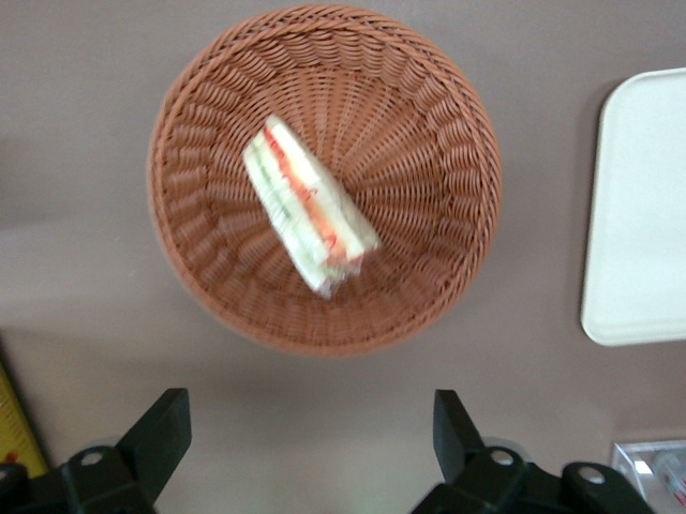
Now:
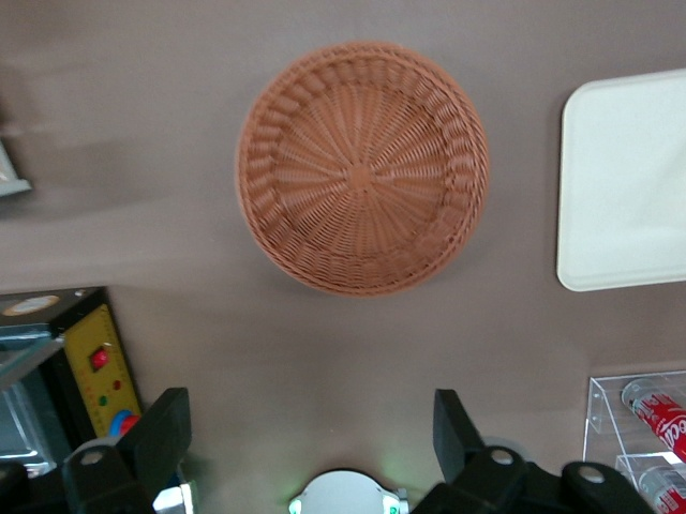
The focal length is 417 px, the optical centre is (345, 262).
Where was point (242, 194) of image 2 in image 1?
[159, 220]
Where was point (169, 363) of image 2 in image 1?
[86, 424]
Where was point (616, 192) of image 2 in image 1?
[665, 219]
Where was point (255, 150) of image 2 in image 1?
[177, 159]
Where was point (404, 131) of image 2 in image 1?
[385, 134]
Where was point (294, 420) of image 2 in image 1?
[247, 490]
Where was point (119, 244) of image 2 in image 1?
[7, 278]
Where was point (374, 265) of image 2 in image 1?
[344, 310]
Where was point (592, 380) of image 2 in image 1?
[616, 447]
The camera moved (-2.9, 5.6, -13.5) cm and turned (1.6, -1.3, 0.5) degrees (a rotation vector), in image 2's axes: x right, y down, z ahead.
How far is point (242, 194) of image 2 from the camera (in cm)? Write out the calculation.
Match in image 1: (159, 220)
Lens distortion: small
Corrected for the turn = (159, 220) rotated by (-1.6, 1.3, -0.5) degrees = (170, 234)
Shift in x = 170 − 242 = -72 px
Pixels from centre = 170 − 345 = -175 px
Depth = (focal length × move right − pixels from centre × move ahead) ÷ shift = (417 × (-2.9) − (-175) × (-13.5)) ÷ (-72) = (-1209.3 − 2362.5) ÷ (-72) = -3571.8 ÷ (-72) = 49.6 cm
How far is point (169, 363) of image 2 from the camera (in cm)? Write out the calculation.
Match in image 1: (86, 424)
Lens distortion: small
Corrected for the turn = (86, 424) rotated by (-1.6, 1.3, -0.5) degrees = (98, 437)
Shift in y = 437 − 363 = 74 px
Pixels from centre = 437 − 262 = 175 px
Depth = (focal length × move down − pixels from centre × move ahead) ÷ shift = (417 × 5.6 − 175 × (-13.5)) ÷ 74 = (2335.2 − (-2362.5)) ÷ 74 = 4697.7 ÷ 74 = 63.5 cm
